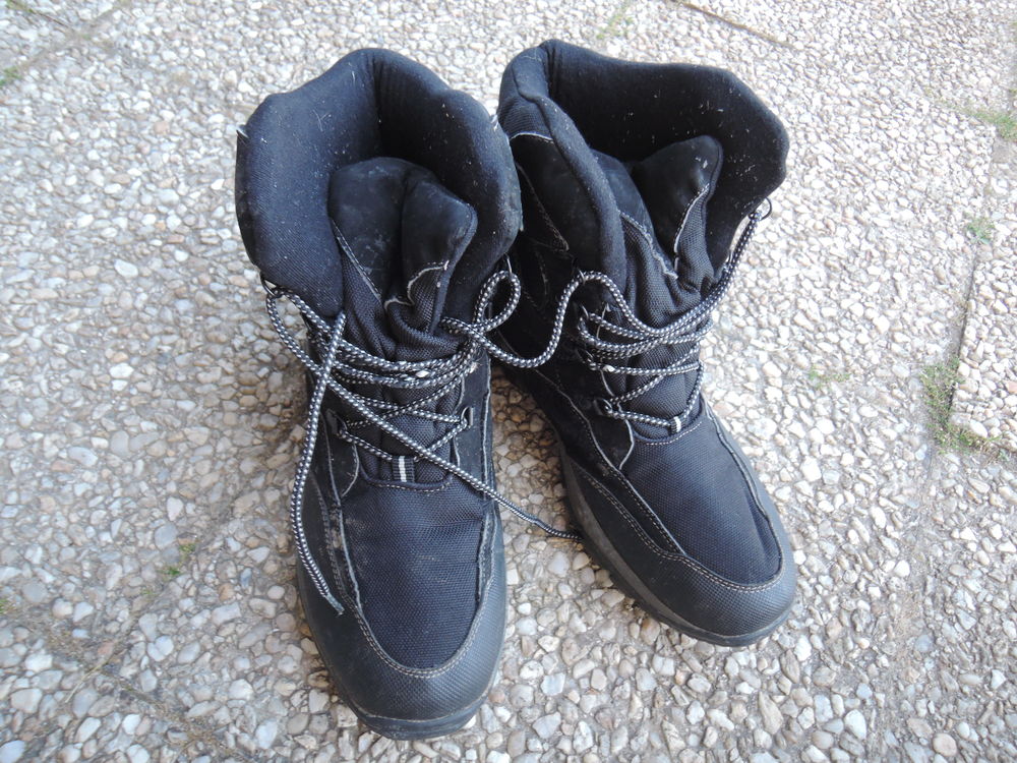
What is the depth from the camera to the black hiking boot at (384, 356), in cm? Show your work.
Edges: (380, 51), (380, 734)
Physical size parallel to the image plane: about 35.2 cm
Size in pixels = 734 - 51 = 683 px
Focal length: about 700 px
Distance = focal length * physical size / size in pixels = 700 * 35.2 / 683 = 36.1 cm
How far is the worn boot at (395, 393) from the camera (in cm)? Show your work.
Edges: (352, 51), (464, 727)
Physical size parallel to the image plane: about 35.3 cm
Size in pixels = sqrt((464 - 352)^2 + (727 - 51)^2) = 685 px
Distance = focal length * physical size / size in pixels = 700 * 35.3 / 685 = 36.1 cm
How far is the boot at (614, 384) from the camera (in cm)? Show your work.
Edges: (663, 64), (671, 627)
Physical size parallel to the image plane: about 31.6 cm
Size in pixels = sqrt((671 - 663)^2 + (627 - 64)^2) = 563 px
Distance = focal length * physical size / size in pixels = 700 * 31.6 / 563 = 39.3 cm
